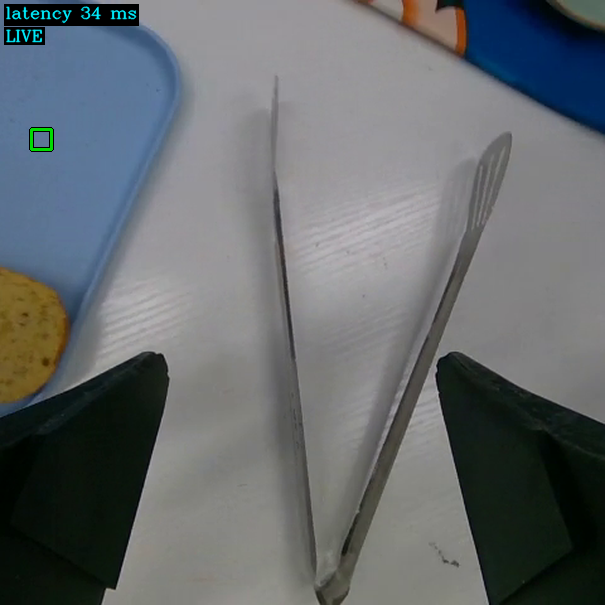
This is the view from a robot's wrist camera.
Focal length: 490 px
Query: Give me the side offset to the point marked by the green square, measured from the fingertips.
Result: 0.138 m left.
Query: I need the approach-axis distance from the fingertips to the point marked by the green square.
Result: 0.146 m.
